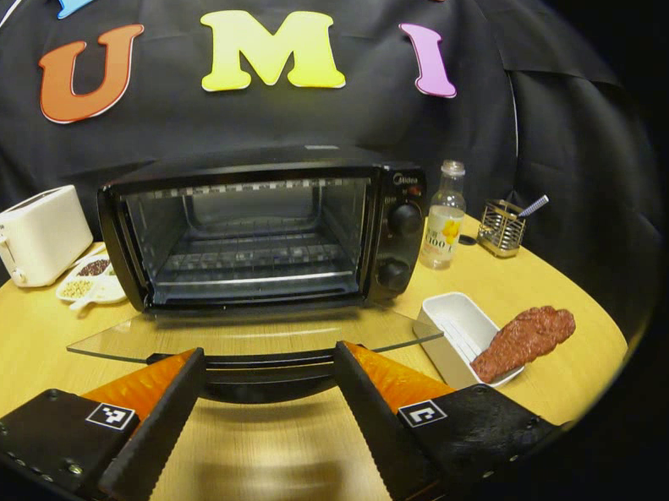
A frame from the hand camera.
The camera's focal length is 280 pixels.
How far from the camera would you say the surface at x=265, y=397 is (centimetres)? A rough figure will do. 13 cm
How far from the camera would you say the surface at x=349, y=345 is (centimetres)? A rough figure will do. 15 cm
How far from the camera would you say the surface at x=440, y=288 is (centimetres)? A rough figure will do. 37 cm
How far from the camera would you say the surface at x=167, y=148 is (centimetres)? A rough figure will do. 44 cm
